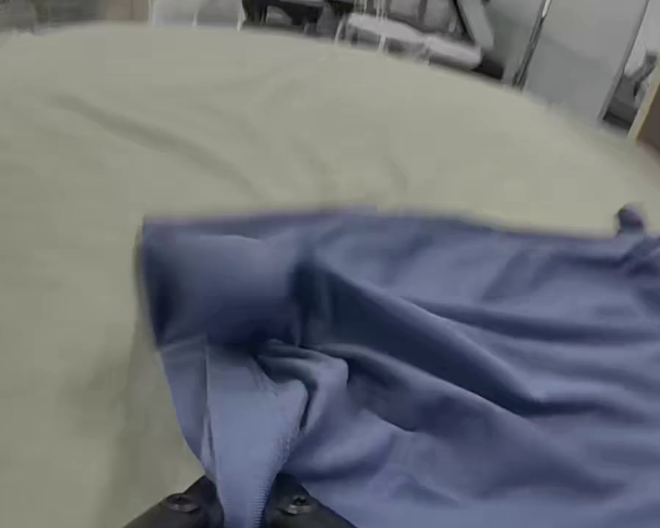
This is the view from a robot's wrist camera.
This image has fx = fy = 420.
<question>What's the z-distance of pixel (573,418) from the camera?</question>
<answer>204 millimeters</answer>
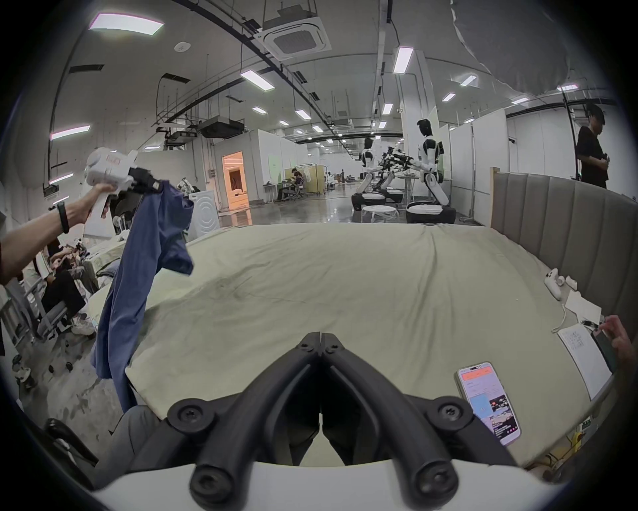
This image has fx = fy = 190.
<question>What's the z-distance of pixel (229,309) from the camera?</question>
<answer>407 millimeters</answer>
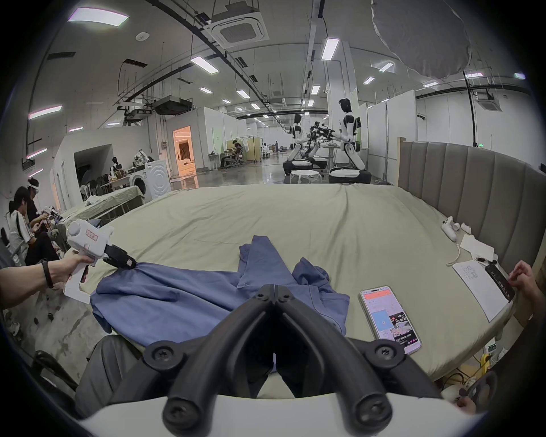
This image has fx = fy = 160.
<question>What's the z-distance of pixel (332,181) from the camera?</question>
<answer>2535 millimeters</answer>
